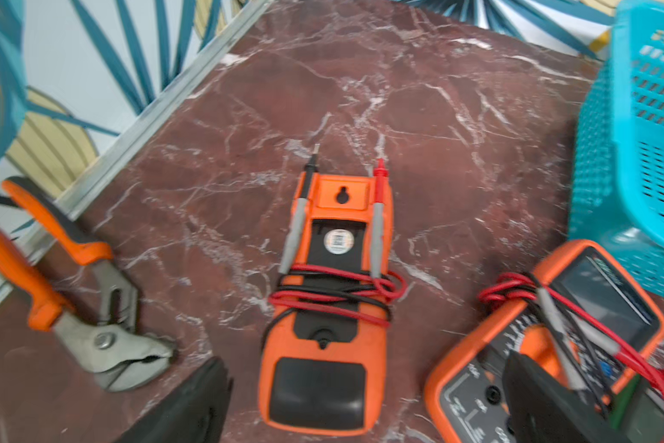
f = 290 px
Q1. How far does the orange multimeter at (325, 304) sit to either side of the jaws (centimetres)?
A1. Left: 2.7 centimeters

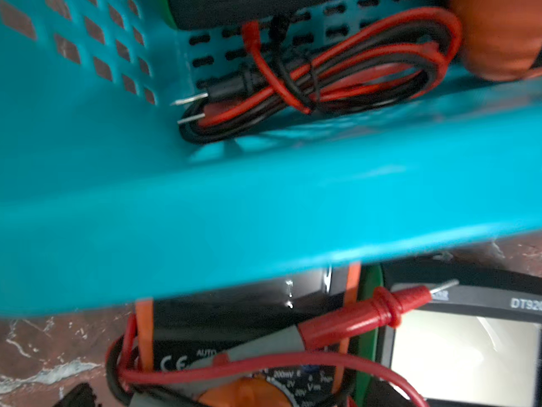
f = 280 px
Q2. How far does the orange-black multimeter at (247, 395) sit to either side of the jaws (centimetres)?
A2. Right: 0.6 centimeters

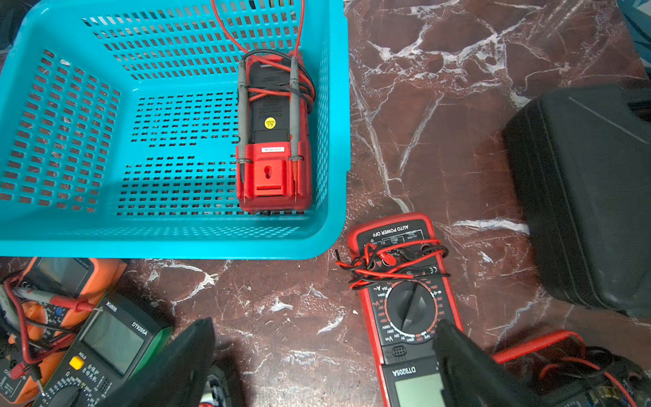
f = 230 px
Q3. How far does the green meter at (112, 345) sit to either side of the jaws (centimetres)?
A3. Left: 22.4 centimeters

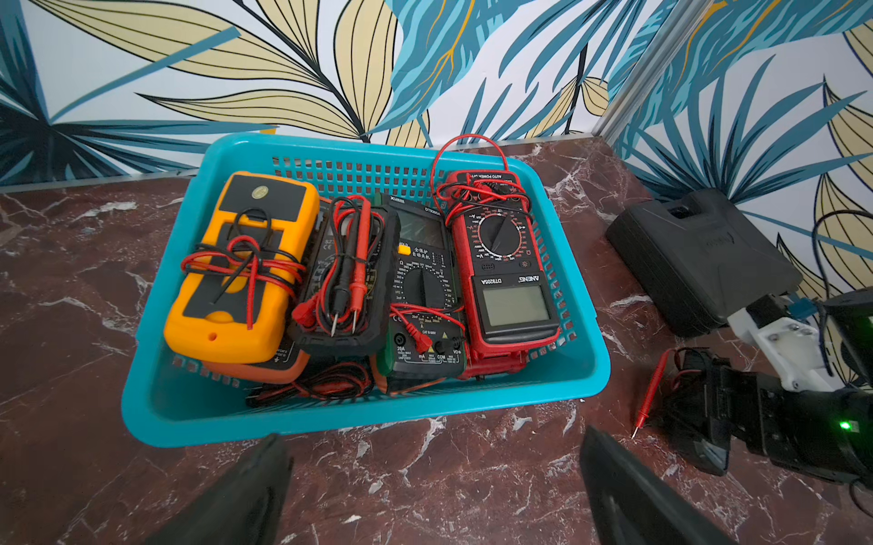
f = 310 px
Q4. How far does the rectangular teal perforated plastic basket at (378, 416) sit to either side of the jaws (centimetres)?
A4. Left: 3.8 centimeters

